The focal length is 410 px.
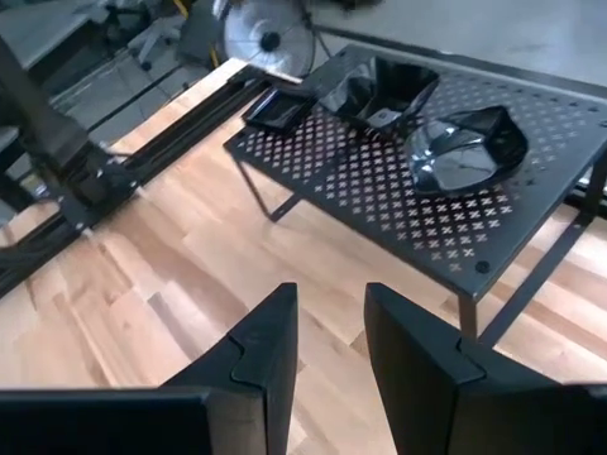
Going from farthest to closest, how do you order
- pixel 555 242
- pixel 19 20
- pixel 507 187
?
pixel 19 20 → pixel 555 242 → pixel 507 187

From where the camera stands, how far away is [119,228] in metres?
0.65

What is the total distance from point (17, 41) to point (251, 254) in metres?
0.93

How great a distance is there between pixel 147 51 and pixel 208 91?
9.857 feet

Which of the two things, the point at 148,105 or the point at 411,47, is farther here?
the point at 148,105

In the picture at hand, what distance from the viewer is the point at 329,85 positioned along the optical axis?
0.49m

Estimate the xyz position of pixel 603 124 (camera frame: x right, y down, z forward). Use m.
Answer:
(0.244, -0.084, 0.334)

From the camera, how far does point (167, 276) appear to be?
55.7 cm

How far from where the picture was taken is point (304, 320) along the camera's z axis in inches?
17.96

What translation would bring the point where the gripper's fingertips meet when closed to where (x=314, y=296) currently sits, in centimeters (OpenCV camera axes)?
(0.3, 6.0, 36.2)

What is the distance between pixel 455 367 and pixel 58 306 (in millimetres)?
649

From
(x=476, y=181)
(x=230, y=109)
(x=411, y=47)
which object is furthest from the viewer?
(x=411, y=47)

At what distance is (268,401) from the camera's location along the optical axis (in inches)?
2.39

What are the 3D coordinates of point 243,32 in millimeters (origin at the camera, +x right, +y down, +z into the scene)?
(-301, -977, 2037)

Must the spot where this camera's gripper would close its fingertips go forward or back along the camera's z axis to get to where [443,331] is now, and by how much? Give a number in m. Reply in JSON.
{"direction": "back", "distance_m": 0.034}

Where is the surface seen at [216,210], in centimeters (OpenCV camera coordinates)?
(-12.9, -2.6, 61.1)

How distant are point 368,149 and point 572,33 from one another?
86.71 inches

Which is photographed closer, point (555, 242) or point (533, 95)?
point (533, 95)

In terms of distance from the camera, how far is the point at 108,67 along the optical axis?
11.650 ft

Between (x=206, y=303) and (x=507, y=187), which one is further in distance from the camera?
(x=206, y=303)

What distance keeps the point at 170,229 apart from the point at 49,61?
2.017 feet

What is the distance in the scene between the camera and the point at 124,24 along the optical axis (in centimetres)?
365.6

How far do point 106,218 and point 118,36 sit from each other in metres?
3.86

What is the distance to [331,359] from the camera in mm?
419

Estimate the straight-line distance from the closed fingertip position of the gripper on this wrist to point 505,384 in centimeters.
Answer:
5.6

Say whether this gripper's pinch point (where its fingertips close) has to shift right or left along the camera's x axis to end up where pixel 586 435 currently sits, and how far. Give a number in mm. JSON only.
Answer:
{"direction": "right", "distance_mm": 16}

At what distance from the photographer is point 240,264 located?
1.746ft
